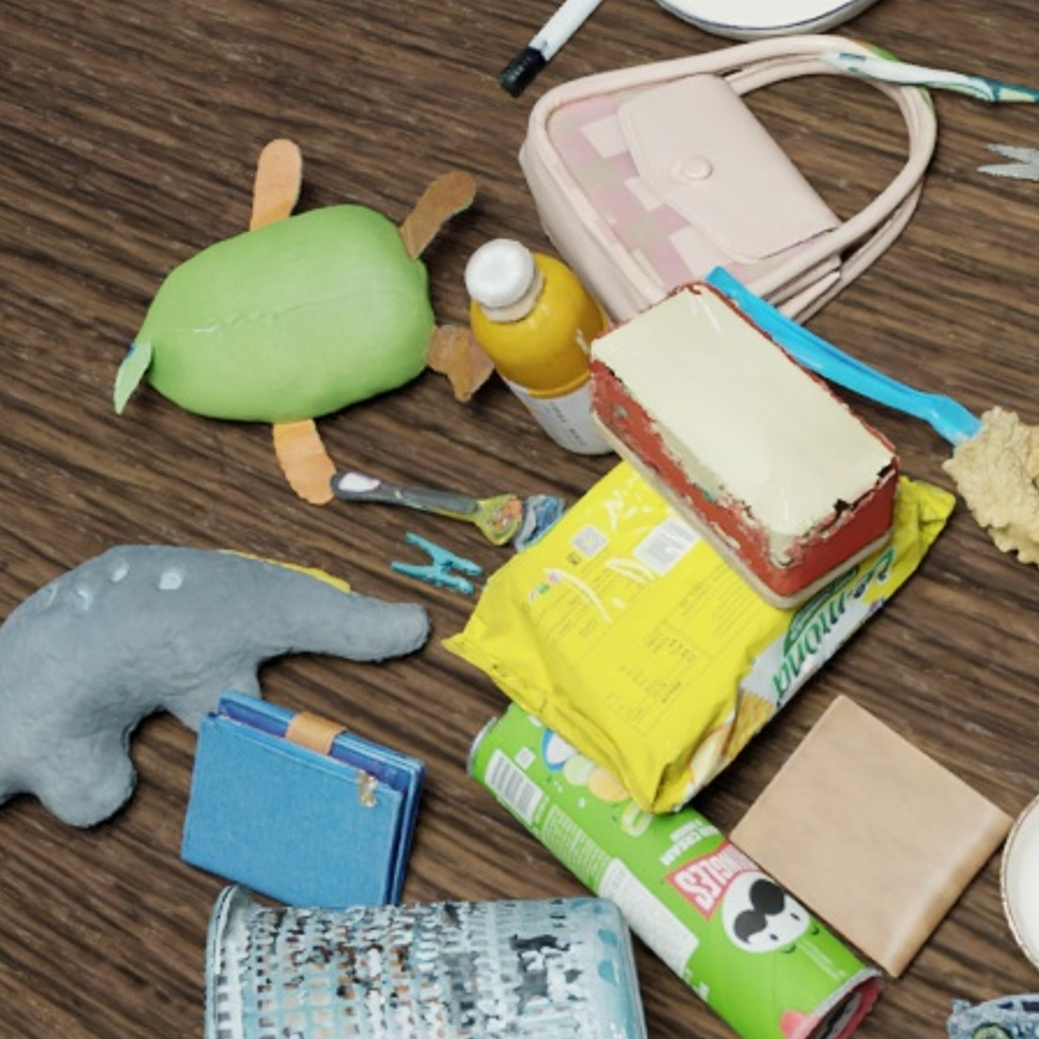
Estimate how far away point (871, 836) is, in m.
1.091
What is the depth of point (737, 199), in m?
1.212
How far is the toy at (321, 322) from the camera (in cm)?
129.4
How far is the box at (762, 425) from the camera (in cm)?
109.4
